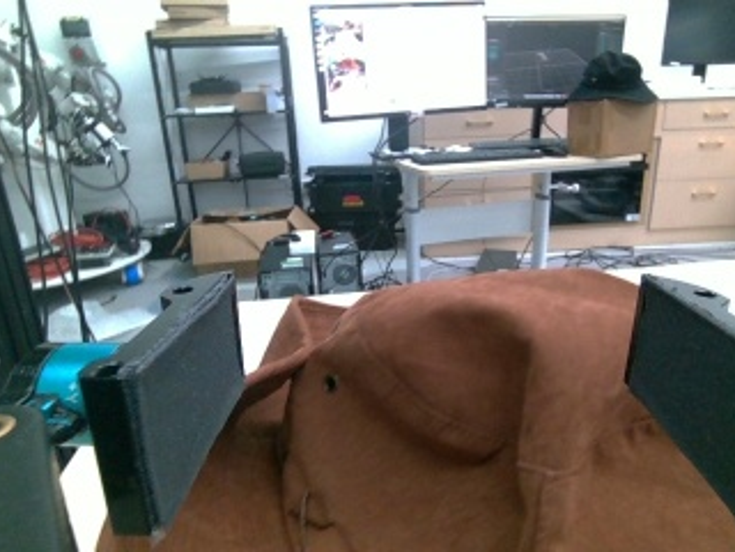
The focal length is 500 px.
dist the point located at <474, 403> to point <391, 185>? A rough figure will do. 9 ft
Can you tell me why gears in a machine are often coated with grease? Grease reduces friction and wear between the gear teeth.
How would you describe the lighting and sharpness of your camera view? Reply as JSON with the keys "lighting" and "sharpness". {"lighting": "bright", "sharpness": "slightly soft"}
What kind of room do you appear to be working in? A robotics lab or workshop
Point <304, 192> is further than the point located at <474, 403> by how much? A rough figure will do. 10 ft
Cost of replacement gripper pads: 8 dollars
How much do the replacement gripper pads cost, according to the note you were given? The replacement gripper pads cost 8 dollars.
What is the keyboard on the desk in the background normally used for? Typing on a computer
